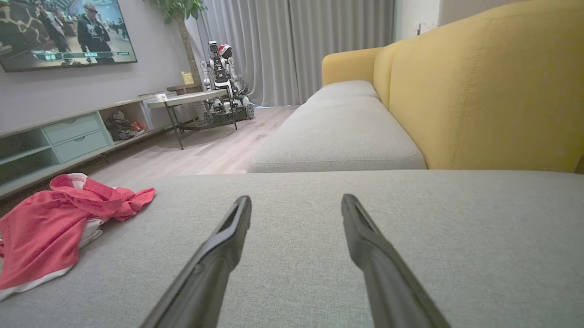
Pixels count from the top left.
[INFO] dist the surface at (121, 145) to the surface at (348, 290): 95.6 inches
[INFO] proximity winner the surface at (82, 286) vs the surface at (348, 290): the surface at (348, 290)
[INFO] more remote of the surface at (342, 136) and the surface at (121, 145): the surface at (121, 145)
